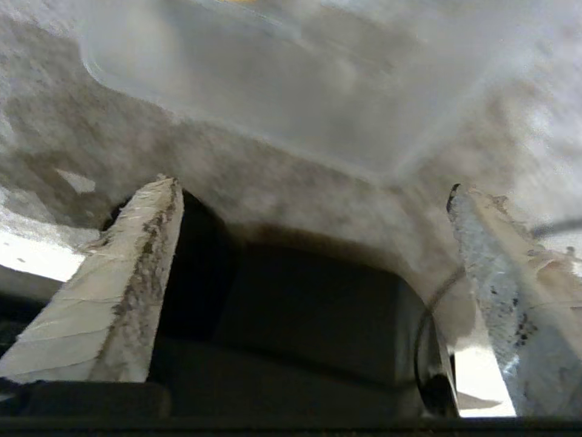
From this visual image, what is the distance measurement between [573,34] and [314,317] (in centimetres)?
28.0

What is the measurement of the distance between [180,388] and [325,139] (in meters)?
0.21

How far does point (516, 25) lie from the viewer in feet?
0.70

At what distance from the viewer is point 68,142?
1.249 feet

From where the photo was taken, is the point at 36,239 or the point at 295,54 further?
the point at 36,239

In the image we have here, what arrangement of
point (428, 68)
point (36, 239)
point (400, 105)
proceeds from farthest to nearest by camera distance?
point (36, 239) → point (400, 105) → point (428, 68)

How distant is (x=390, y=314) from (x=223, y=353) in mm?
182

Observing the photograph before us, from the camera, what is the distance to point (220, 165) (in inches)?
14.56

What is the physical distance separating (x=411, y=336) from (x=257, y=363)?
0.18m

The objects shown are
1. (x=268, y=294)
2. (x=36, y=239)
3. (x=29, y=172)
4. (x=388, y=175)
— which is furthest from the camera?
(x=36, y=239)

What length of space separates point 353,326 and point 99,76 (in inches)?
12.03

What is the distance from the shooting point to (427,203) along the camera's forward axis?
0.36 metres

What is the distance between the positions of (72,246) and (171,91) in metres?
0.43

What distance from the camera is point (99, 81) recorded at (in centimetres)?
30.3

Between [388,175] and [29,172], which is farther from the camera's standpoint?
[29,172]

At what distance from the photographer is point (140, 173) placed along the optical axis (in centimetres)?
40.4

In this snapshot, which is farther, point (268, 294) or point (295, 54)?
point (268, 294)

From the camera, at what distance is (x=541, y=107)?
0.839 ft

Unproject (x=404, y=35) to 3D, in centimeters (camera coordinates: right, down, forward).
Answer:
(6.6, -10.7, 23.0)

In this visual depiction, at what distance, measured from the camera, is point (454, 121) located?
0.28 m

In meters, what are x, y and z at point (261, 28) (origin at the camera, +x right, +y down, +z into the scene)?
(-0.019, -0.118, 0.243)

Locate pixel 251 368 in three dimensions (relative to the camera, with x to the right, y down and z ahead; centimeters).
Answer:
(-3.0, 11.1, 28.8)

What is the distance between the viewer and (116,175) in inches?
16.35
